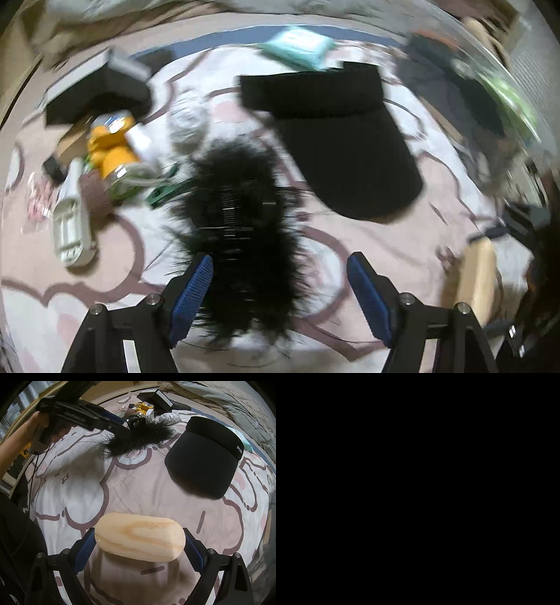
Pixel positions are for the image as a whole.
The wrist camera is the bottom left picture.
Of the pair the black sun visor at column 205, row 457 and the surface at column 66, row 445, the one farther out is the surface at column 66, row 445.
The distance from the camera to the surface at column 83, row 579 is 12cm.
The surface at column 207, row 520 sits 15cm from the camera.
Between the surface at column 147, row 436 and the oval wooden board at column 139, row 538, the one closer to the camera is the oval wooden board at column 139, row 538.
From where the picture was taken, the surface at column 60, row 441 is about 29cm away.
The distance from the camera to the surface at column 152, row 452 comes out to 22cm.
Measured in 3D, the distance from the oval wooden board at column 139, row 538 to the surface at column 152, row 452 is 19cm.
